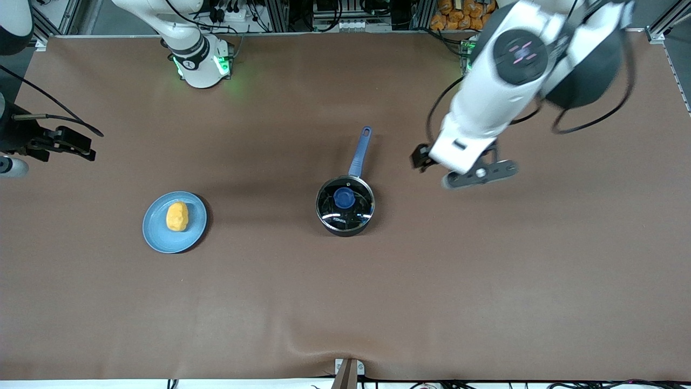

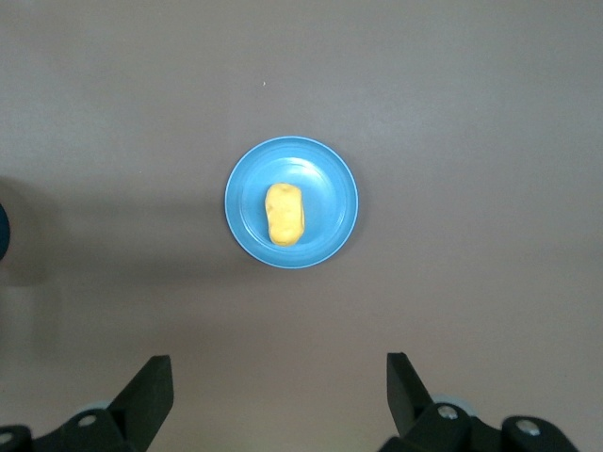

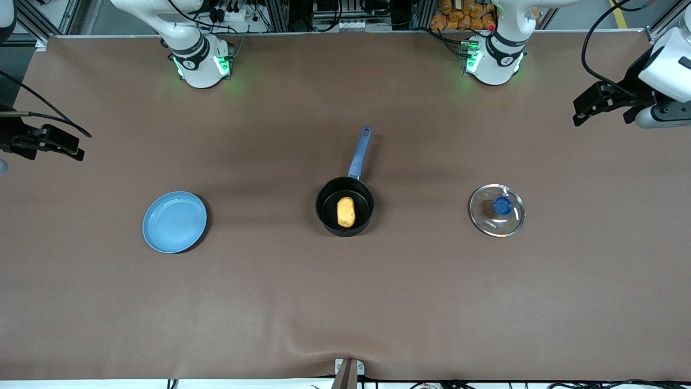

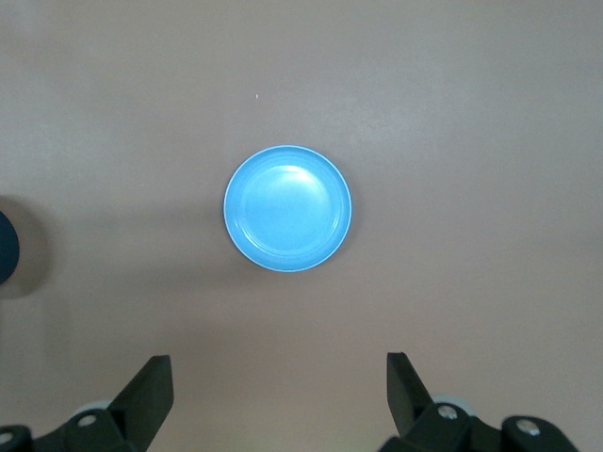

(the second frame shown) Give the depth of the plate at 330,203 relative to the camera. That's 0.554 meters.
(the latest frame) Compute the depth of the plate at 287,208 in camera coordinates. The camera is 0.578 meters from the plate at 287,208.
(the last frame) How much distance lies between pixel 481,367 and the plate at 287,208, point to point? Around 0.441 meters, point to point.
